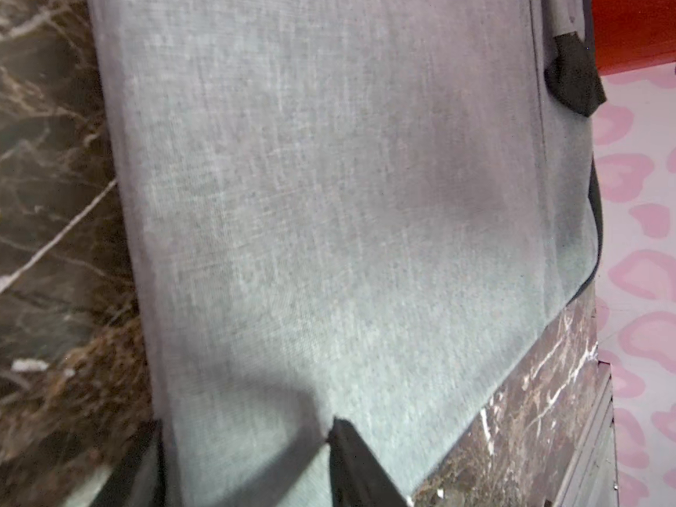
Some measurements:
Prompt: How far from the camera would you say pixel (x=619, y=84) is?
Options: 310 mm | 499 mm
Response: 499 mm

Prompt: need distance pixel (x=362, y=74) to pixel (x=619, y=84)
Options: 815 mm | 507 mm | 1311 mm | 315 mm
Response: 507 mm

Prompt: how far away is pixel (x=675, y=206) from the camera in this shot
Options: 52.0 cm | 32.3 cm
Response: 52.0 cm

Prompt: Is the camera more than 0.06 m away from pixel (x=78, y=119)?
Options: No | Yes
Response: Yes

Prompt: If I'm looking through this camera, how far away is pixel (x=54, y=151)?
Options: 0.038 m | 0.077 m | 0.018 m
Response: 0.077 m

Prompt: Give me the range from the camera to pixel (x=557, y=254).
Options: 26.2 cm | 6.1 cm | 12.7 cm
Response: 26.2 cm

